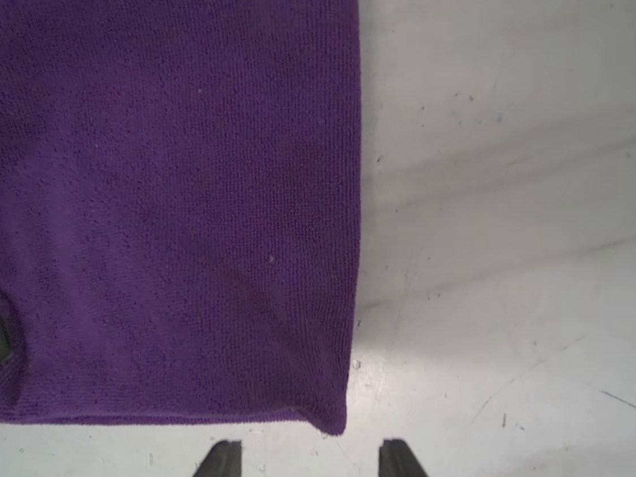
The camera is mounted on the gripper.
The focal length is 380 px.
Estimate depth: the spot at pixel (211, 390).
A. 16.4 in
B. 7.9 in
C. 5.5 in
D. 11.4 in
C
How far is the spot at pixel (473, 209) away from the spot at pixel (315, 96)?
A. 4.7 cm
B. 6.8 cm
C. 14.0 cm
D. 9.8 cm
B
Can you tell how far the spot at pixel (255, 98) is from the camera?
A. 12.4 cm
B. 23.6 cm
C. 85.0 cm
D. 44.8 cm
A
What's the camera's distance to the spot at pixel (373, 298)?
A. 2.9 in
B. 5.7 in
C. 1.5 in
B
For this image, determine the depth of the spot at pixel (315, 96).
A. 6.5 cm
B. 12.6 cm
B
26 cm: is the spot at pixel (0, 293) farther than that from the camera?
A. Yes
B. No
B
